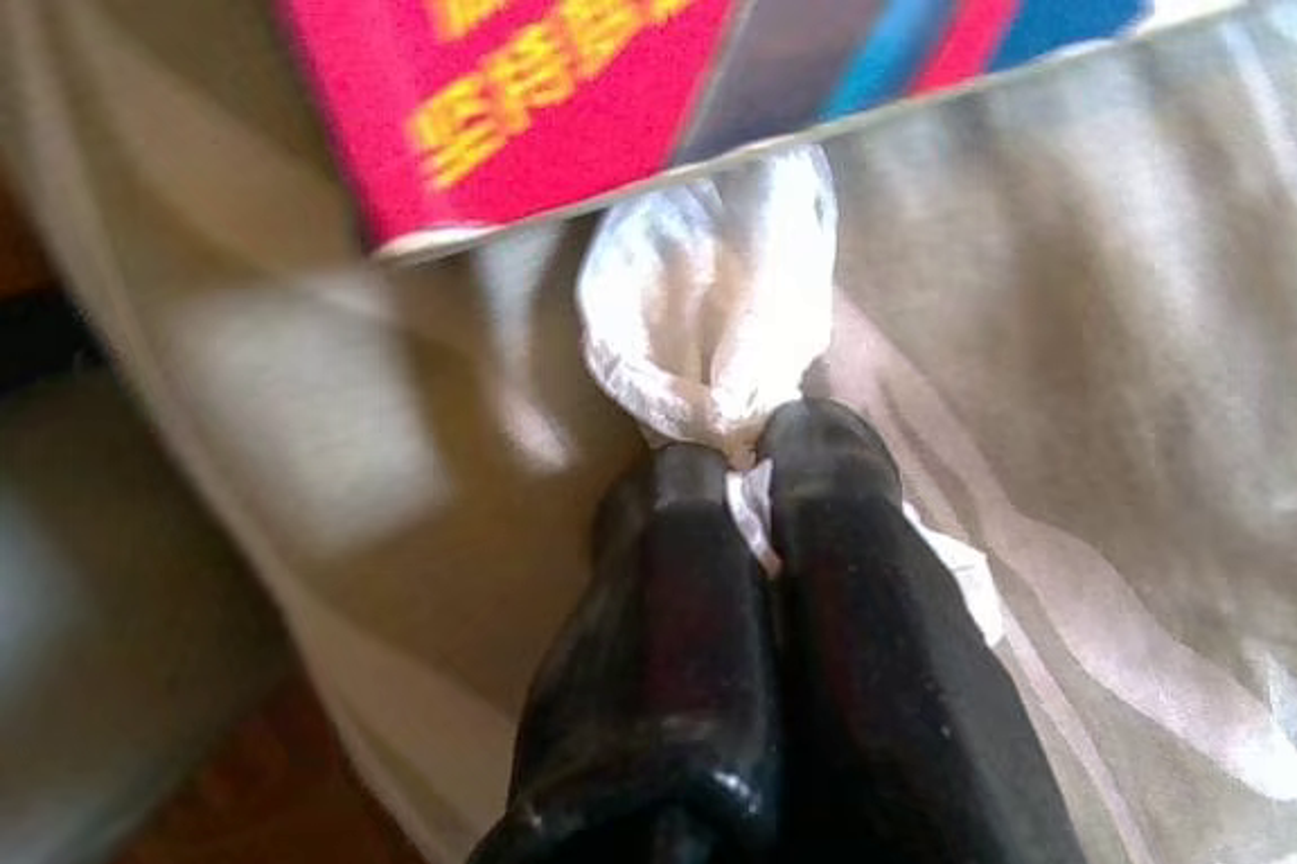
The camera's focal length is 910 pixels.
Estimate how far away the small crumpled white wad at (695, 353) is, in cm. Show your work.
Actual size ≈ 2.4 cm
Edge pixels: (585, 347), (815, 361)
Size in the image = √((815 − 585)² + (361 − 347)²) = 230 px
Depth = focal length × actual size ÷ size in the image = 910 × 2.4 ÷ 230 = 9.5 cm
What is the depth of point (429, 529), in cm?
9.0
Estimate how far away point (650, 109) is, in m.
0.065
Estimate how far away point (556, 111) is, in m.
0.065
